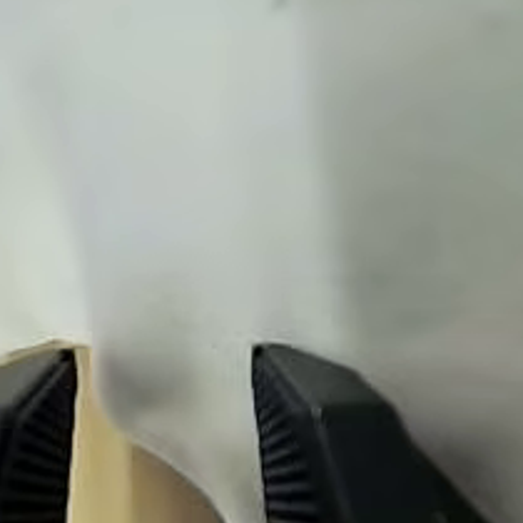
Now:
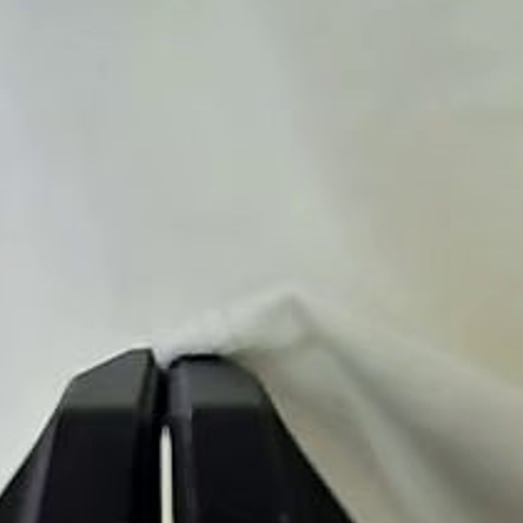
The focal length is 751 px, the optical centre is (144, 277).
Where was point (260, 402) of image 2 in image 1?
on the gripper
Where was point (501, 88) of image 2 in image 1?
out of view
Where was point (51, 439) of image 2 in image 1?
on the gripper
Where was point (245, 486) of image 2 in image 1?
on the gripper
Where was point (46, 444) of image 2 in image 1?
on the gripper
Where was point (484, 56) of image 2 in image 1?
out of view
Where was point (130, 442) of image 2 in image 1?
on the gripper
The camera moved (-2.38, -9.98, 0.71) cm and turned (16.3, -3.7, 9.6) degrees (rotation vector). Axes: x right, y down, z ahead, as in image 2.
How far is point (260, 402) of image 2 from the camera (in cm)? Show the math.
Same point in image 1: it moves with the camera, so can't triangulate
Depth by eye ≈ 7.6 cm
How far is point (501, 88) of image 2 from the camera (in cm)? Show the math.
Same point in image 1: out of view, so can't triangulate
Depth by eye ≈ 11.4 cm
